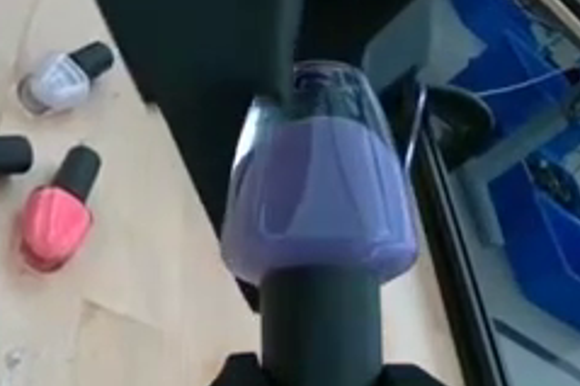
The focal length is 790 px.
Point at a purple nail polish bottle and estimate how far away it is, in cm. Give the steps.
Position in the image: (323, 202)
Endpoints: (235, 174), (402, 171)
Size in pixels = √((402 − 235)² + (174 − 171)²) = 167 px
Real size ≈ 2.3 cm
Distance from the camera = focal length × real size ÷ size in pixels = 790 × 2.3 ÷ 167 = 10.9 cm
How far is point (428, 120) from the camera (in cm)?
61.9
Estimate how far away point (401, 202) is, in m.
0.11
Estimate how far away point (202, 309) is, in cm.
34.4
